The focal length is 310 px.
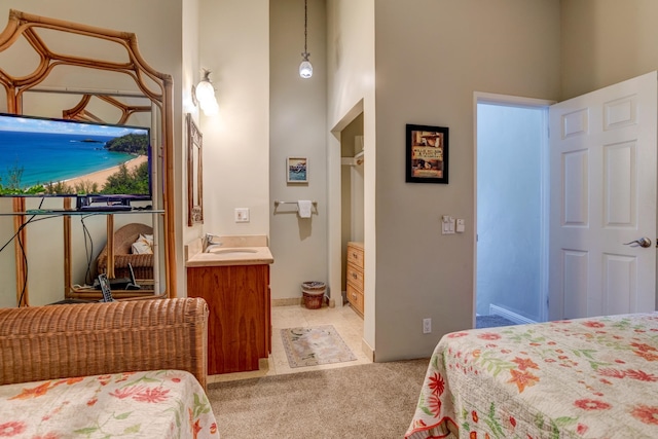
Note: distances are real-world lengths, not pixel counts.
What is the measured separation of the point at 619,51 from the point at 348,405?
3141 millimetres

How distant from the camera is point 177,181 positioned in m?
2.00

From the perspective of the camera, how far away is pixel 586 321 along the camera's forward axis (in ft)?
4.41

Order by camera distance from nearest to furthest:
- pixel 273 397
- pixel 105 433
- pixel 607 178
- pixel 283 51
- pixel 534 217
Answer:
pixel 105 433 → pixel 273 397 → pixel 607 178 → pixel 534 217 → pixel 283 51

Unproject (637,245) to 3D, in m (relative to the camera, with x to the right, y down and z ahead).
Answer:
(2.06, 0.17, 2.04)

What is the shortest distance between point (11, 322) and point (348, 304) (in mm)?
3101

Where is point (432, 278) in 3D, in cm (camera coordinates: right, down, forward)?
(80, 45, 238)

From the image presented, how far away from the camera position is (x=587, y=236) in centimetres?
236

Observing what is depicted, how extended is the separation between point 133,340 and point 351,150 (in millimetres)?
3313

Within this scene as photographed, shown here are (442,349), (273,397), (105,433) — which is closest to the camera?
(105,433)

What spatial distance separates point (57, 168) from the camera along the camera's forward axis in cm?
128

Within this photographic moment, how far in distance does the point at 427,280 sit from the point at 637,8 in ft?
7.91

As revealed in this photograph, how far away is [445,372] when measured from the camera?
1.18m

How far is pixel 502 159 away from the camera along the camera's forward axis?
3389mm

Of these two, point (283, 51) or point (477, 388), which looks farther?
point (283, 51)

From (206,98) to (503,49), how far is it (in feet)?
8.18

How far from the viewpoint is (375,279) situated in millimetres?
2268

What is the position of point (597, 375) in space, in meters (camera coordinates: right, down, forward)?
(0.77, 0.45, 0.88)

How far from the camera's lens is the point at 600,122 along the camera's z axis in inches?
89.5

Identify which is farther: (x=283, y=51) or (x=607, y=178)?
(x=283, y=51)

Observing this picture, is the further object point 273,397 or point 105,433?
point 273,397

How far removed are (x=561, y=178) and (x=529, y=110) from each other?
2.93ft

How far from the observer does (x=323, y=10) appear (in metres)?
3.82
